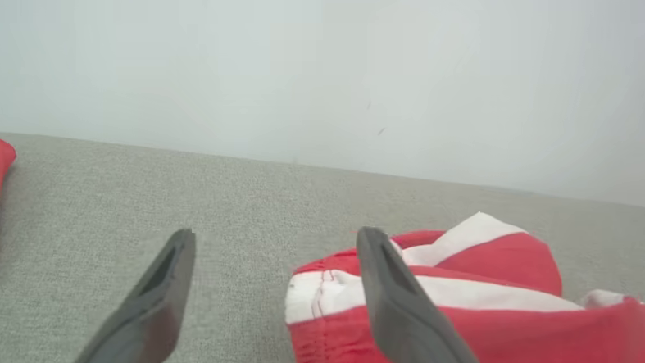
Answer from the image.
What distance is pixel column 605, row 66 from the camera at in centimeters? No need to be exact.
64 cm
What distance is pixel column 370, row 153 from the camera at in centimeters? No need to be exact.
61 cm
What distance is pixel column 547, row 93 from the camera at in centimeters? No need to be exact.
64 cm
